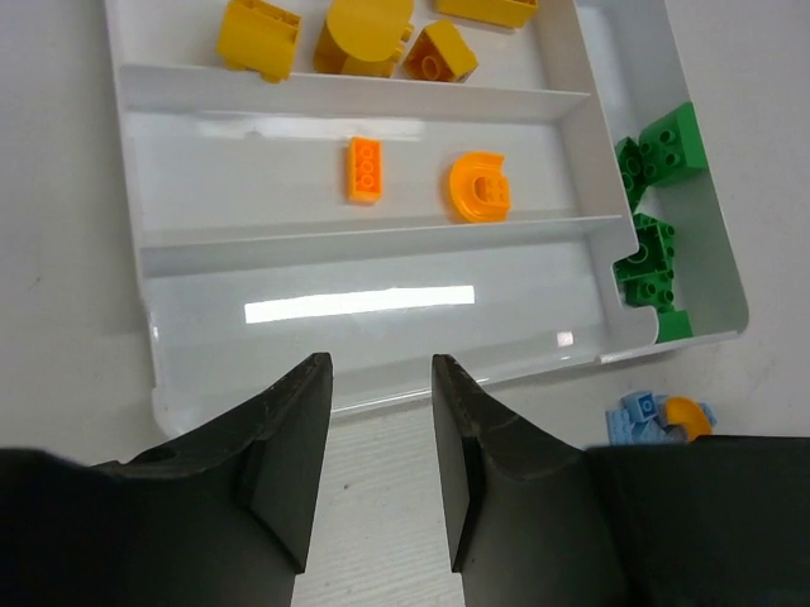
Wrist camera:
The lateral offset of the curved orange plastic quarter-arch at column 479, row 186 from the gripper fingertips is 48 millimetres to the right.
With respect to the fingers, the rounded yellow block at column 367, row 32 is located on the left.
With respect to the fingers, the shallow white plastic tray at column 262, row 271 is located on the left.
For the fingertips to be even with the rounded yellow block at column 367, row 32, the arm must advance 185 millimetres.
